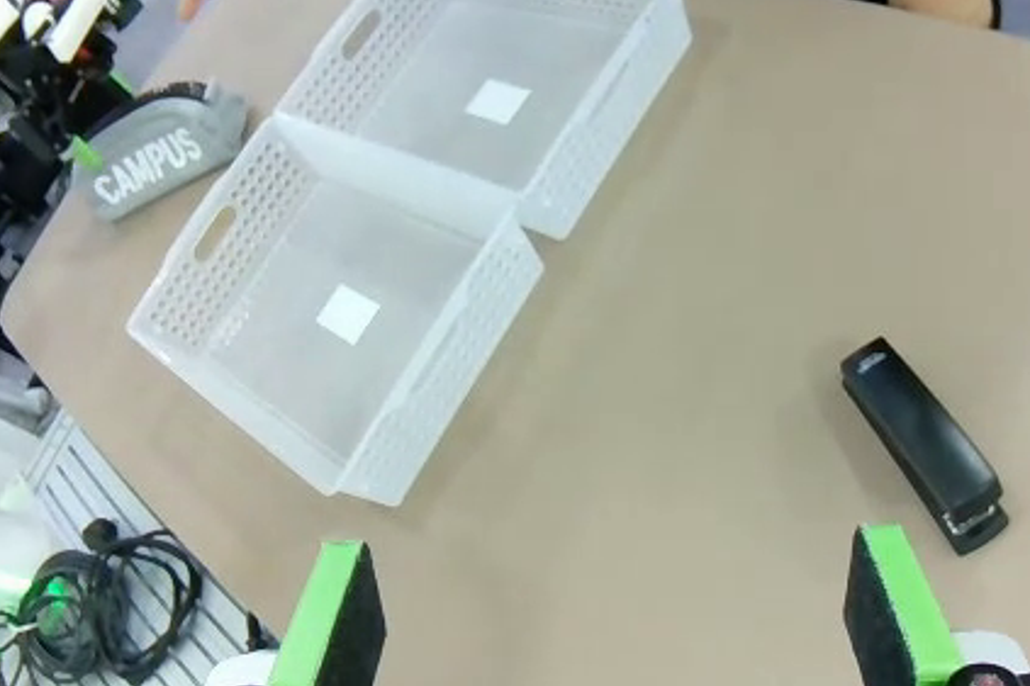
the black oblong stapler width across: 3.4 centimeters
